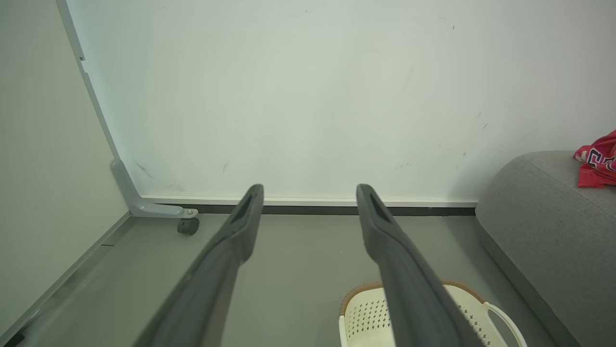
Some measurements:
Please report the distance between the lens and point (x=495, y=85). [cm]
around 61.3cm
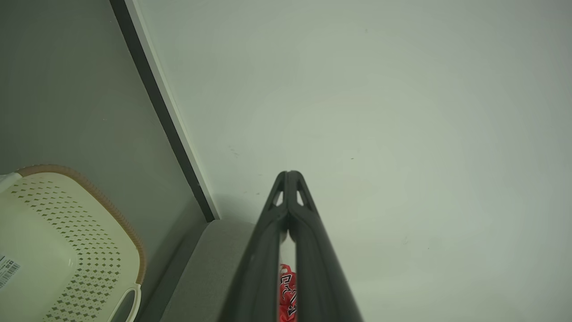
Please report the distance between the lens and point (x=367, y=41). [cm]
around 50.7cm
